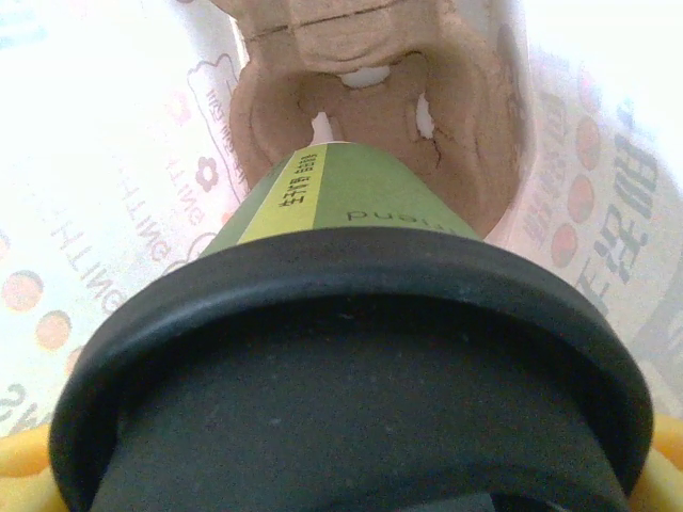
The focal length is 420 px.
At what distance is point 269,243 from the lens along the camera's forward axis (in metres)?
0.061

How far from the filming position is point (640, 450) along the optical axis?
0.071 meters

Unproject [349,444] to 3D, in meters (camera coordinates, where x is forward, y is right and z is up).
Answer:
(0.046, 0.001, -0.020)

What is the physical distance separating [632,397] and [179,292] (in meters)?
0.070

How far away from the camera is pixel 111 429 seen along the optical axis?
69mm

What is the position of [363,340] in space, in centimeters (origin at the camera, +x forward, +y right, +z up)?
(5.7, 0.3, -1.1)

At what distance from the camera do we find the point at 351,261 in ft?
0.184

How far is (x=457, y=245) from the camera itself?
0.061 meters

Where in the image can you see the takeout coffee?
(353, 203)

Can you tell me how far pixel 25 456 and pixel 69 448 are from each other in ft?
0.042

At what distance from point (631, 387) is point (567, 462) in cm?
2.4

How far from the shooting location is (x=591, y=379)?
0.228 feet

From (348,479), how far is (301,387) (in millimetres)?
12

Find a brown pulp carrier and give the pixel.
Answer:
[470, 116]

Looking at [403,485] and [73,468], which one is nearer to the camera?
[403,485]

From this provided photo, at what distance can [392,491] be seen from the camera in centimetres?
4.3

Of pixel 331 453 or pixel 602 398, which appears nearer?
pixel 331 453

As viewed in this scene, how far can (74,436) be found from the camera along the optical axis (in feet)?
0.211
